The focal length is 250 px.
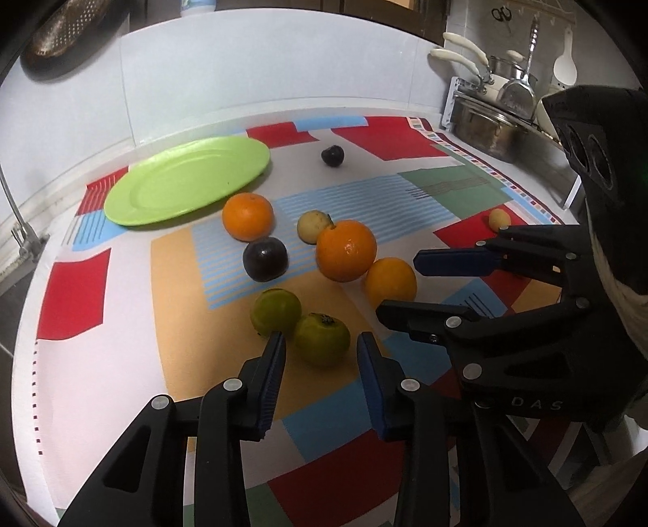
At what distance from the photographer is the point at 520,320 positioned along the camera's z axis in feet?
0.231

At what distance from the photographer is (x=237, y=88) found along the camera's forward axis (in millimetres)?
309

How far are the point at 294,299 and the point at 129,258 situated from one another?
6.57 inches

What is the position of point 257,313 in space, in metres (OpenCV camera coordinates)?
(-0.034, 0.021, 0.129)

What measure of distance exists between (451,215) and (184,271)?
26.7cm

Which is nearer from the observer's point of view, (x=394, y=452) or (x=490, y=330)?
(x=490, y=330)

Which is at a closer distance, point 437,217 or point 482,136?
point 437,217

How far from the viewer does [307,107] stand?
1.263ft

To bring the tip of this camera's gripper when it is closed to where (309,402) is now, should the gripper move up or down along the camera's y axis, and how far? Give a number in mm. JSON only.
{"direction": "down", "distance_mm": 31}

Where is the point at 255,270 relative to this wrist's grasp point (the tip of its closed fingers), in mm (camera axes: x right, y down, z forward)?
(-42, -38, 27)

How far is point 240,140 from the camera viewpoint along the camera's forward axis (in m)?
0.310

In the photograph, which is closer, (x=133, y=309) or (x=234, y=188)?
(x=133, y=309)

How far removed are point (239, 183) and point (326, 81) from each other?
0.321 metres

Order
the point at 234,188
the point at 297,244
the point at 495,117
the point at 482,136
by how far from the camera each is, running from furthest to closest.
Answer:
the point at 482,136, the point at 495,117, the point at 234,188, the point at 297,244

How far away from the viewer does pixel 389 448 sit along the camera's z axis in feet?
0.332

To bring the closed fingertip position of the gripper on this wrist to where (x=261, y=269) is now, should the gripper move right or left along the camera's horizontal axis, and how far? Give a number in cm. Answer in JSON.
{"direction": "left", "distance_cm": 3.8}

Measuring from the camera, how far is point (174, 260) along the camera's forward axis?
177mm

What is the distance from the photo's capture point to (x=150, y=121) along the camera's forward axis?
0.270 m

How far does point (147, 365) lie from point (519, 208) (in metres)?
0.479

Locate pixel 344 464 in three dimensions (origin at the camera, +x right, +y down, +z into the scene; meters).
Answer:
(0.011, 0.092, 0.096)

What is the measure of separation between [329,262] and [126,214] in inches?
8.61

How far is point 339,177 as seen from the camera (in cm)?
27.7

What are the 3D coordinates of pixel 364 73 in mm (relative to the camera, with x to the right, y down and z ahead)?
(89, -411, 381)

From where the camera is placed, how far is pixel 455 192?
11.19 inches

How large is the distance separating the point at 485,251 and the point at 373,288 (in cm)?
7.2

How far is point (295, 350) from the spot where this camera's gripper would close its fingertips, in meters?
0.018

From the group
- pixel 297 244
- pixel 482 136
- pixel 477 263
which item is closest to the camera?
pixel 477 263
